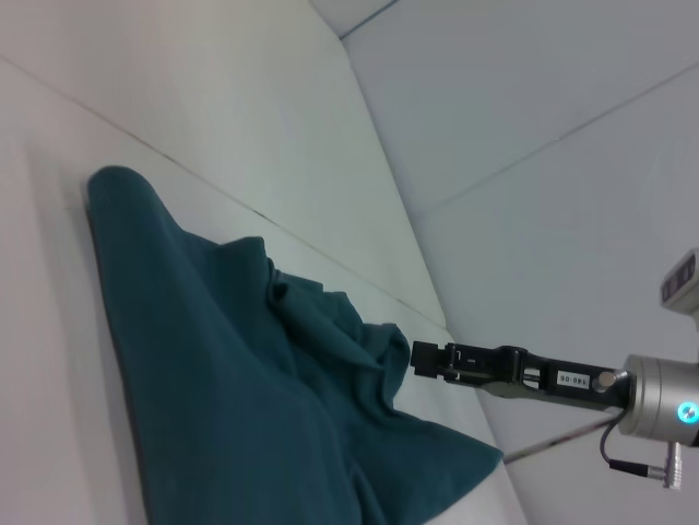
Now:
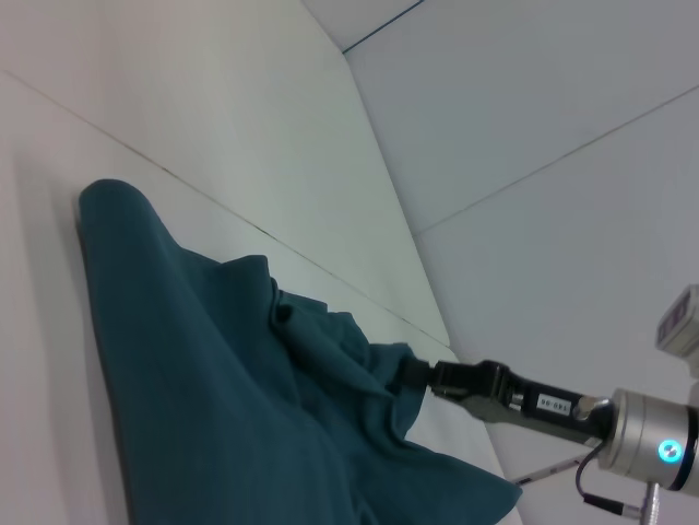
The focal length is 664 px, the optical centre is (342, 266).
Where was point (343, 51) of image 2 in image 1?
[340, 38]
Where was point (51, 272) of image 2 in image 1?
[62, 253]
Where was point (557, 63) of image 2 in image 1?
[550, 47]
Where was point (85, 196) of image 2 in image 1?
[93, 182]
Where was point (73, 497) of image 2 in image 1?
[87, 457]
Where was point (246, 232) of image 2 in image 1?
[245, 216]
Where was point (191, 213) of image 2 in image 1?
[192, 198]
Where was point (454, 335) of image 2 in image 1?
[451, 316]
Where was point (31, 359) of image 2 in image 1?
[45, 332]
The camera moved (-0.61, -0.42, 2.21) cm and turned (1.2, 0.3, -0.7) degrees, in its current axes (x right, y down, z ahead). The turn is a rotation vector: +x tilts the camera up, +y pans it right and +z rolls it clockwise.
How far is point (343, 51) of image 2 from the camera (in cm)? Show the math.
In image 1: (340, 38)
Lens distortion: small
Corrected for the turn = (340, 38) rotated by (-1.2, -0.3, 0.7) degrees = (339, 53)
Parallax in x = 339 - 343 = -4 px, too small to triangulate
Depth ≈ 118.4 cm
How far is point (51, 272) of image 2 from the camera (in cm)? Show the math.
In image 1: (62, 253)
Lens distortion: small
Corrected for the turn = (62, 253) rotated by (-1.2, -0.3, 0.7) degrees = (58, 263)
Parallax in y = 263 - 272 = -9 px, too small to triangulate
Depth ≈ 31.0 cm
